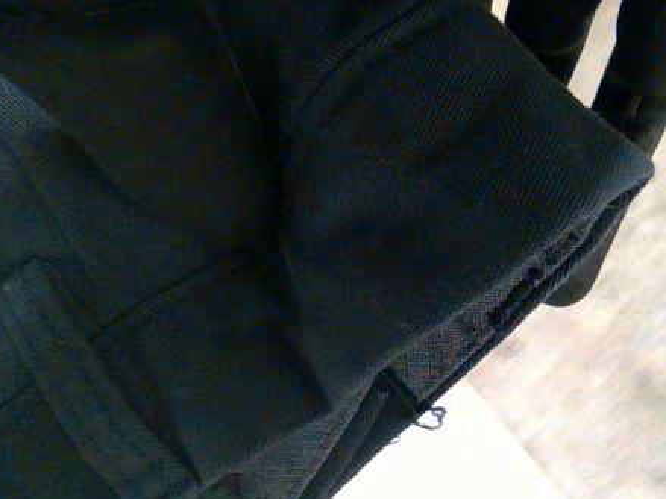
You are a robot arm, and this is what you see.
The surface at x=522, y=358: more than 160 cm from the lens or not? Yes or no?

No

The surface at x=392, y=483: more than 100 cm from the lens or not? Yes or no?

No

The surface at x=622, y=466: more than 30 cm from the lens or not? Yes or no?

Yes

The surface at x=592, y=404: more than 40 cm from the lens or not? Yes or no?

Yes

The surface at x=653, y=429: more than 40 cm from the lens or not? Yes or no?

Yes

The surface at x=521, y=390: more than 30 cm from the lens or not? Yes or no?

Yes

